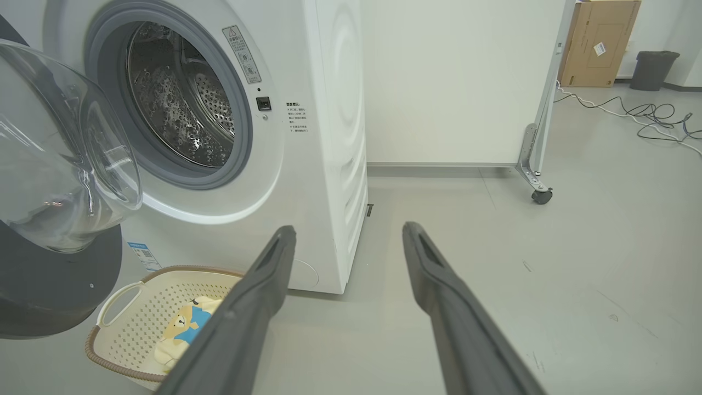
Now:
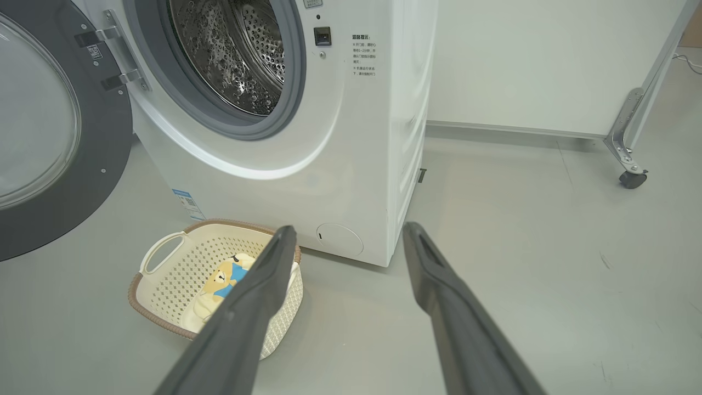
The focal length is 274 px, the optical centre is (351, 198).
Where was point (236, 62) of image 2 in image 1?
[191, 121]
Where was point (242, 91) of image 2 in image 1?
[197, 146]
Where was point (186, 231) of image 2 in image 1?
[144, 281]
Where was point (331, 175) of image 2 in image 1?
[281, 214]
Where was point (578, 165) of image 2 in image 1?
[499, 189]
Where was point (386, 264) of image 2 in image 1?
[341, 291]
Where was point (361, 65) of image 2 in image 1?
[295, 124]
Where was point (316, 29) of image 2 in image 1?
[258, 99]
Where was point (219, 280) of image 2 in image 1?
[179, 325]
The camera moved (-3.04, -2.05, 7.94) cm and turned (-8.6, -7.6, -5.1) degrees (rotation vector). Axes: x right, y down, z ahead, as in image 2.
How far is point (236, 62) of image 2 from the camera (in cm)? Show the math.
Match in image 1: (191, 121)
Lens distortion: small
Without the rotation = (191, 121) rotated by (8.6, 7.6, 5.1) degrees = (238, 68)
Disparity in y = 68 − 62 = 6 px, too small to triangulate
Depth ≈ 58.1 cm
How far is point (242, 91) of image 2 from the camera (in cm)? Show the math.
Match in image 1: (197, 146)
Lens distortion: small
Without the rotation = (197, 146) rotated by (8.6, 7.6, 5.1) degrees = (243, 95)
Disparity in y = 95 − 91 = 4 px, too small to triangulate
Depth ≈ 56.0 cm
